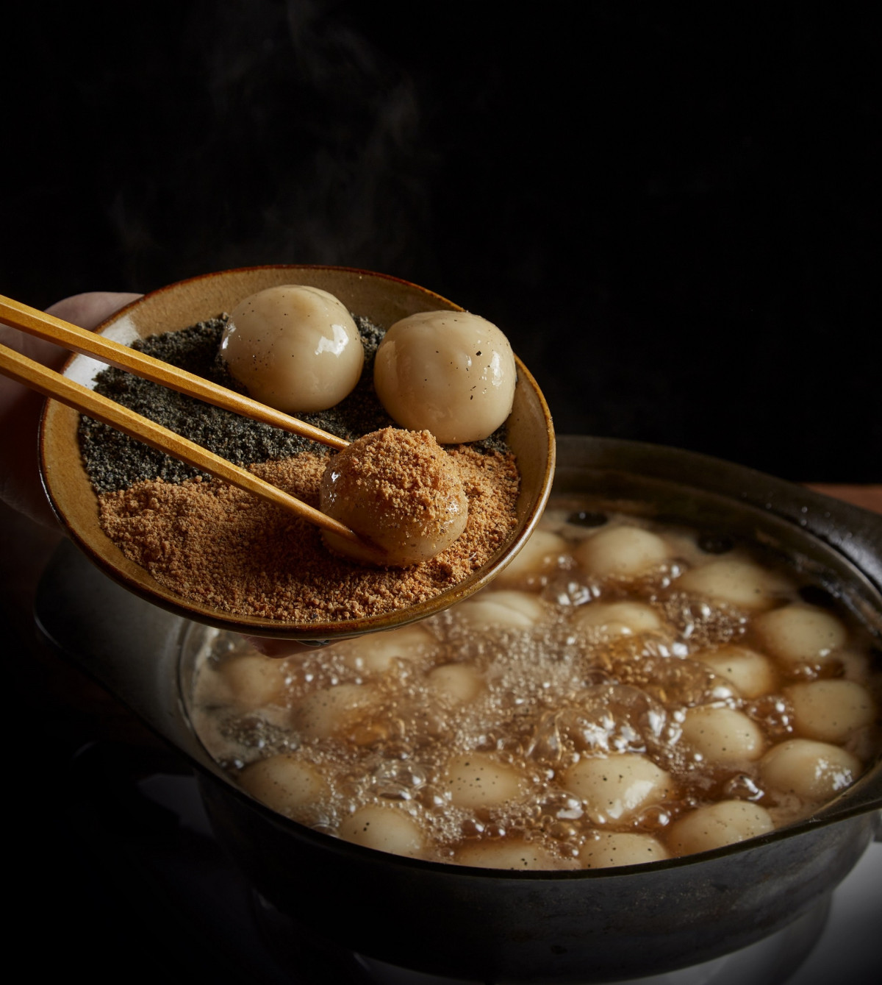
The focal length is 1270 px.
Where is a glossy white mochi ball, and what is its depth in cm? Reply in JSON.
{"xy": [446, 375], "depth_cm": 34.7}
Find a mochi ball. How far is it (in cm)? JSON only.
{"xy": [394, 499], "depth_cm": 31.3}
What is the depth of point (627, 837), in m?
0.361
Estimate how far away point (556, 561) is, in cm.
46.8
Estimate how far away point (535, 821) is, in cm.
36.8
